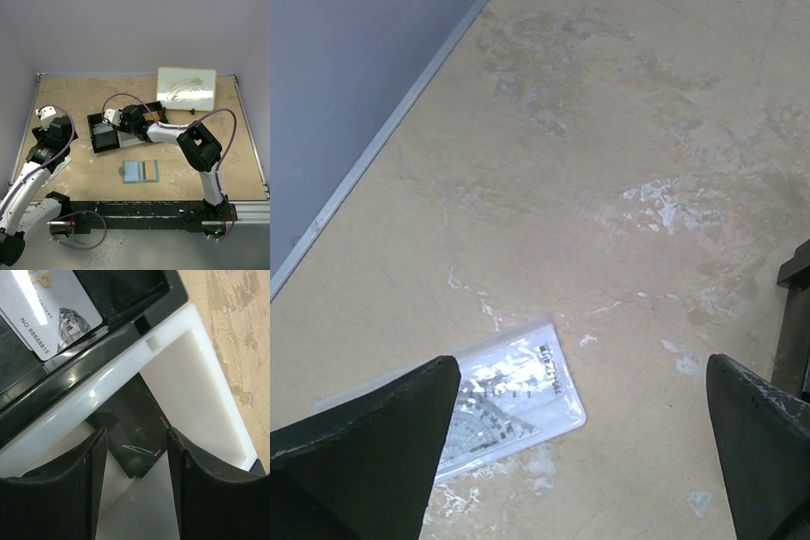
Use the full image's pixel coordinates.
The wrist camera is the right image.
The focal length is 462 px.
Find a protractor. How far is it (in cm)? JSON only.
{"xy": [494, 398], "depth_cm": 31.9}
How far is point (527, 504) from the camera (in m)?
0.31
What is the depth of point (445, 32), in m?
0.40
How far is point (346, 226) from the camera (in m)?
0.35
